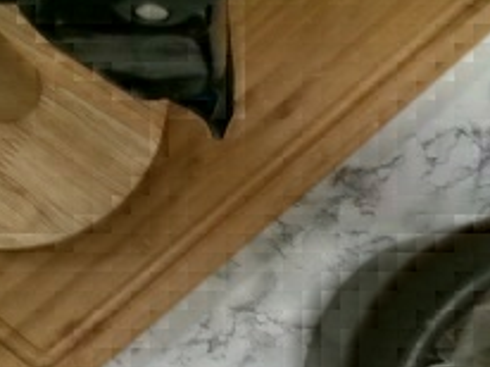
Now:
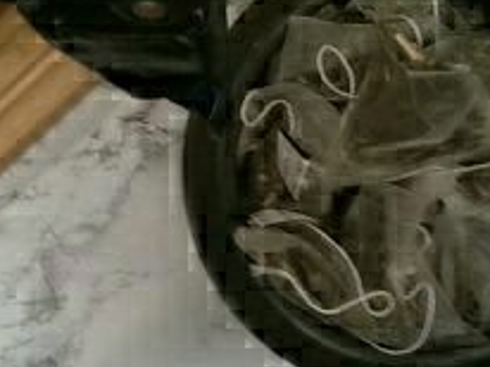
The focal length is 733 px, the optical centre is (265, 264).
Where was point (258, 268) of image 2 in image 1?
out of view
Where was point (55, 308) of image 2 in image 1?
out of view
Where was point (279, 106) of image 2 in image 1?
out of view
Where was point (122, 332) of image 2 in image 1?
out of view
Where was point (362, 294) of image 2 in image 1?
out of view
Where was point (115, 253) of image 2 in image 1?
out of view
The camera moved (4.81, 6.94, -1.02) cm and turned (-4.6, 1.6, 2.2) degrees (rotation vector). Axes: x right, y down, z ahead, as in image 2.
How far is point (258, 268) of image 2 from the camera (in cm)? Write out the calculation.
In image 1: out of view, so can't triangulate
Estimated depth ≈ 23.6 cm
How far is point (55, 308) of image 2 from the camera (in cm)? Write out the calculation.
In image 1: out of view, so can't triangulate
Estimated depth ≈ 38.4 cm
